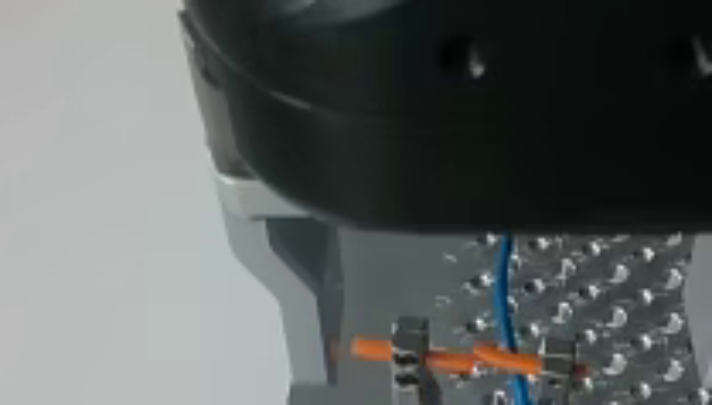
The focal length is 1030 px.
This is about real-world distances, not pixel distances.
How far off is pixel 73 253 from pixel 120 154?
5.3 cm

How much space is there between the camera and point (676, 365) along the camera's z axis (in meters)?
0.355

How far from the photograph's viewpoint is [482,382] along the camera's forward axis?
1.168 ft

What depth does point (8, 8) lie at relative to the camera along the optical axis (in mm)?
509

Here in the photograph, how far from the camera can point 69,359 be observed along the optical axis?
38.2 centimetres

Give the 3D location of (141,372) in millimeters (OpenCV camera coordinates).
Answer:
(-77, 61, 376)

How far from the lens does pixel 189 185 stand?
43.5 cm

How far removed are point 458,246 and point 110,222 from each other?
5.50 inches

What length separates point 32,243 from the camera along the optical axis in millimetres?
419

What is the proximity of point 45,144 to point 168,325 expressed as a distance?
11.3cm

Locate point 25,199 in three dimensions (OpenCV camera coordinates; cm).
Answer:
(-13.3, -0.1, 43.5)

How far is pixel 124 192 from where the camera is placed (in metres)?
0.435

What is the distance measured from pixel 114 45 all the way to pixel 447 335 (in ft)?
0.726

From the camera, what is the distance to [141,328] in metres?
0.389

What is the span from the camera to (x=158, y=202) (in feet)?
1.410

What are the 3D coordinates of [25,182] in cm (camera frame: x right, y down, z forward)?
(-13.4, -0.7, 44.1)

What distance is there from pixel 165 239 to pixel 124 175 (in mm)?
41
